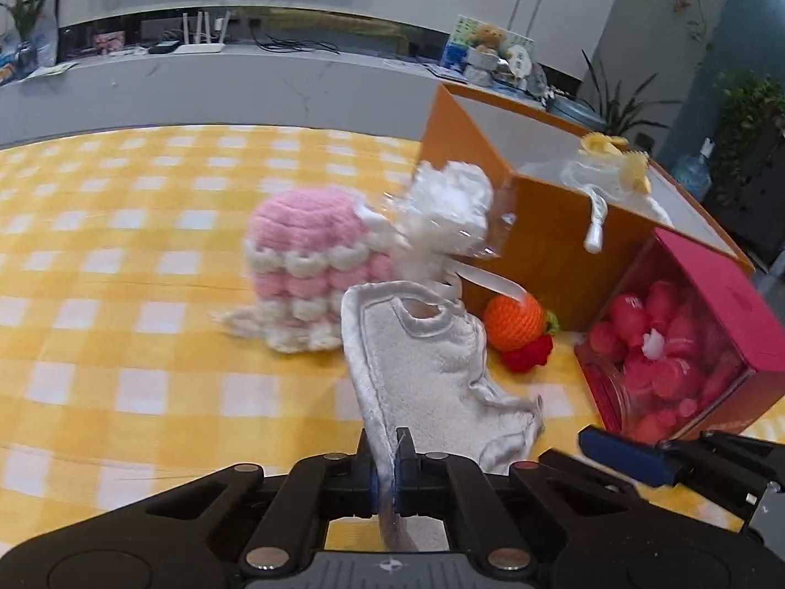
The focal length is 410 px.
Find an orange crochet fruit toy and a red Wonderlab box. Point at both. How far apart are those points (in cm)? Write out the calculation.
Orange crochet fruit toy: at (512, 324), depth ≈ 24.4 cm
Red Wonderlab box: at (686, 351), depth ≈ 20.1 cm
Difference in the image plane ≈ 10.6 cm
Depth difference = 24.4 − 20.1 = 4.3 cm
Total distance = √(difference in the image plane² + depth difference²) = √(10.6² + 4.3²) = 11.4 cm
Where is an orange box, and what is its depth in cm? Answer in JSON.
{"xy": [554, 231], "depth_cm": 23.4}
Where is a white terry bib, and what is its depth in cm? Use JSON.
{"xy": [420, 376], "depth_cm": 19.6}
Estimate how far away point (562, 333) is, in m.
0.31
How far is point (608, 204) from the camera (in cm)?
21.9
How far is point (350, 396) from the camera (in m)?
0.22
